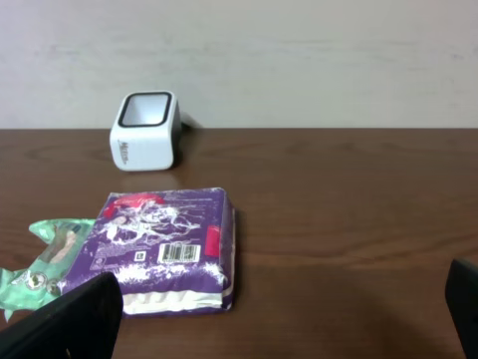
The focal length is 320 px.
To line up with the barcode seen at (175,253), the gripper must shift left.
The distance between the lens and the green packet seen at (21,289) is 24.8 centimeters.
Compared with the jaws, the green packet seen at (21,289) is off to the left.
Along the tool axis, the barcode seen at (175,253) sits beyond the tool tip by 13.4 centimeters.
